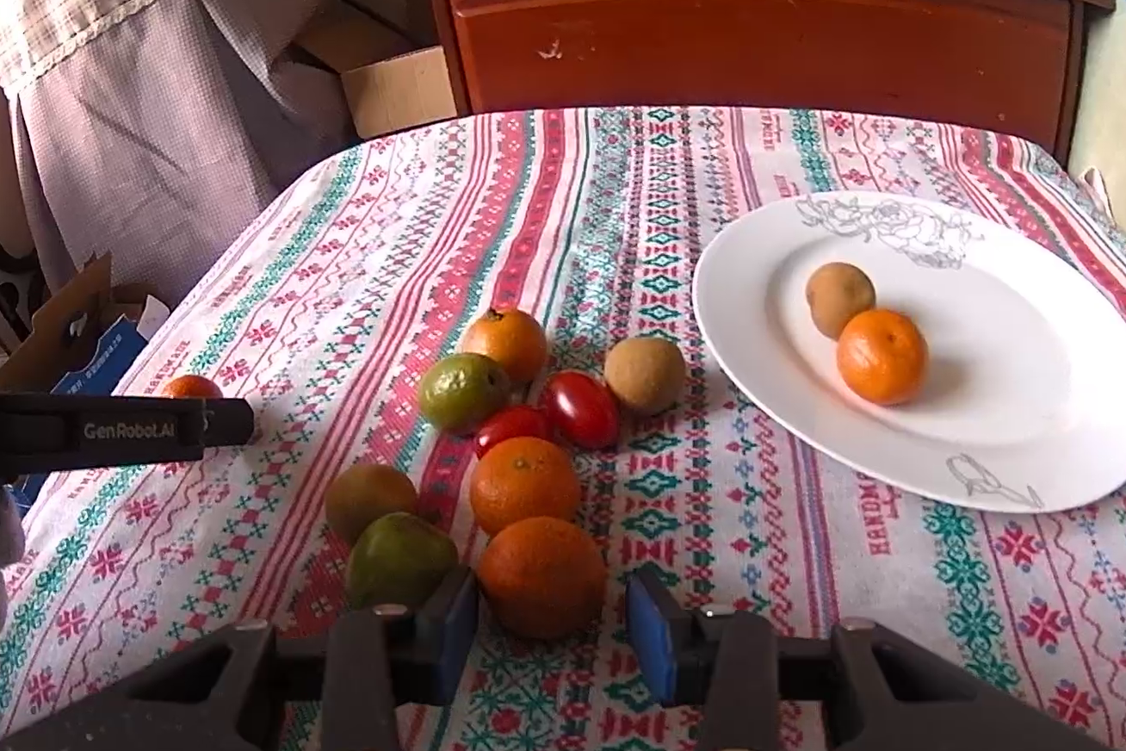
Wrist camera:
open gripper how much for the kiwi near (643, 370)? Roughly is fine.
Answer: The estimated width of the kiwi near (643, 370) is 3 centimetres.
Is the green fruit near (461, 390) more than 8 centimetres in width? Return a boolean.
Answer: false
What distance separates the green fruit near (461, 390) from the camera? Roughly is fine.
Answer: The range from the camera to the green fruit near (461, 390) is 22 centimetres.
